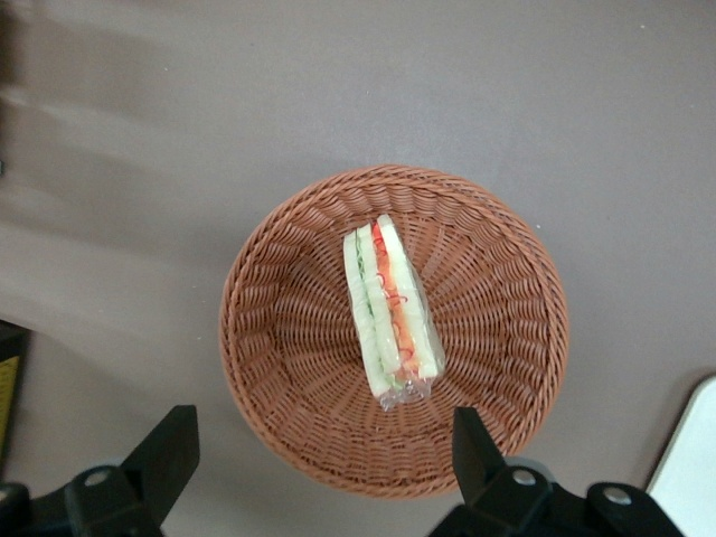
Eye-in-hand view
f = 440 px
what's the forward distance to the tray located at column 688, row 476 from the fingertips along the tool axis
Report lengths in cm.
~23.0 centimetres
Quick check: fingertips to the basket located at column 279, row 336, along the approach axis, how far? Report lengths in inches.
~9.8 inches
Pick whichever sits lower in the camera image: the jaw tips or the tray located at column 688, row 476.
The tray located at column 688, row 476
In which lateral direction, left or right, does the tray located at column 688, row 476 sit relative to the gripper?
Right
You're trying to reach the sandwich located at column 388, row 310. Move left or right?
Right
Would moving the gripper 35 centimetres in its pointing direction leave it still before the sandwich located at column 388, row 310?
No
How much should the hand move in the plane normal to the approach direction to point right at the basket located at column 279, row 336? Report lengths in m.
Left: 0.065 metres, then down: 0.049 metres
